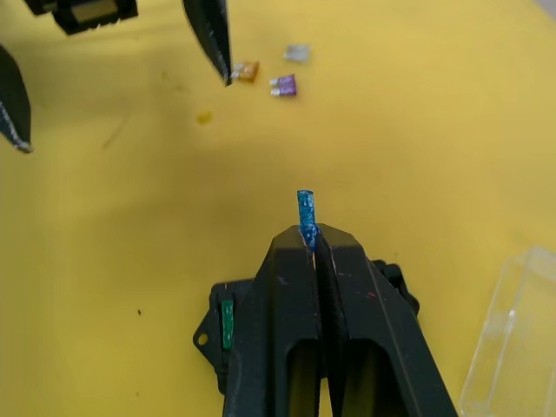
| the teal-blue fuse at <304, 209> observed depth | 103 mm. |
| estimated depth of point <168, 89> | 245 mm. |
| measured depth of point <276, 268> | 71 mm. |
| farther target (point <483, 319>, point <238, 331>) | Point <483, 319>. |
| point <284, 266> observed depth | 71 mm. |
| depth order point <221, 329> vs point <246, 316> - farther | Point <221, 329>. |
